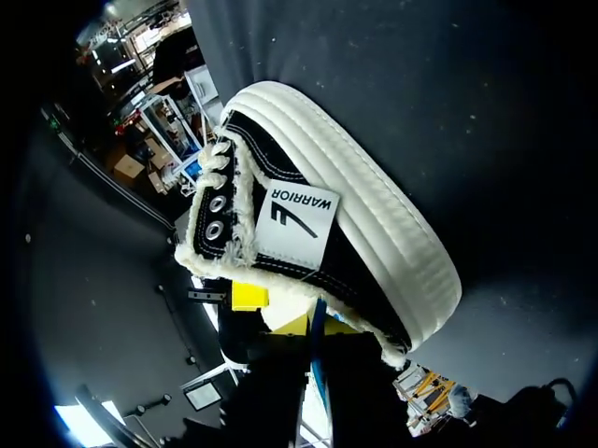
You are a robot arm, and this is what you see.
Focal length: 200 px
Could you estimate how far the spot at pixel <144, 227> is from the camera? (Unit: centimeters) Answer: 255.4 cm
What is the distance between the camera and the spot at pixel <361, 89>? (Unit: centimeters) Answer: 6.3 cm
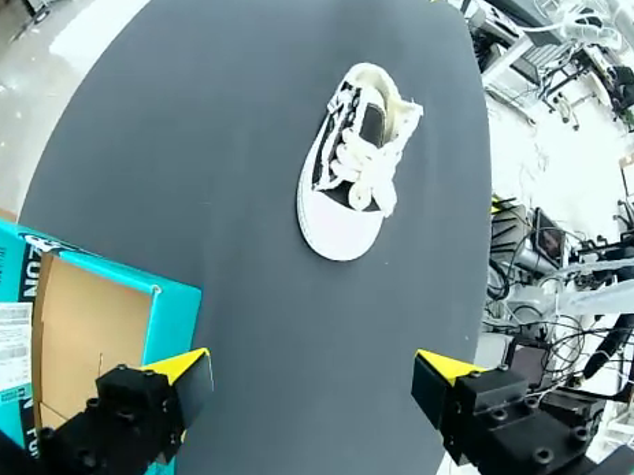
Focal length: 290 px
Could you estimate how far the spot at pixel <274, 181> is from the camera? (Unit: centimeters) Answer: 33.5 cm
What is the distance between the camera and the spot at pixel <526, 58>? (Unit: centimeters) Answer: 123.4 cm
